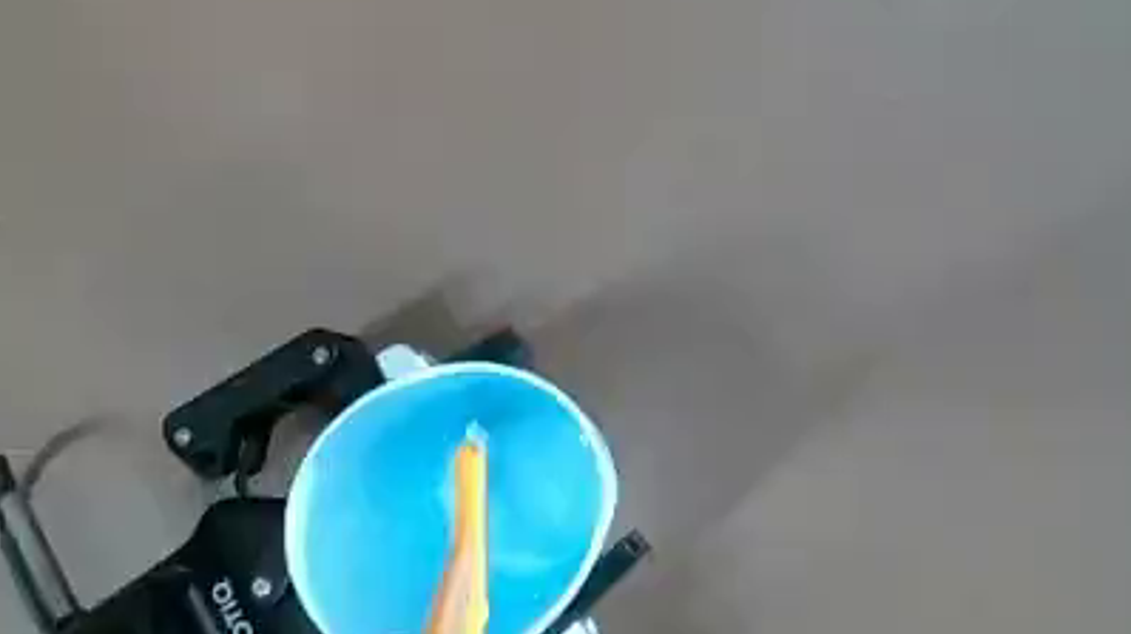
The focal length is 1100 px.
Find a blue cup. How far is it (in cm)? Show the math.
Pixel: (370, 496)
Edge pixels: (288, 506), (612, 512)
Span in the image = √((612 − 288)² + (512 − 506)²) = 324 px
True span ≈ 8.2 cm
Distance = focal length × true span / span in the image = 1100 × 8.2 / 324 = 27.8 cm
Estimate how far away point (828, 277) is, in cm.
31.6
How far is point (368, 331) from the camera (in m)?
0.356
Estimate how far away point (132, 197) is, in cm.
38.0
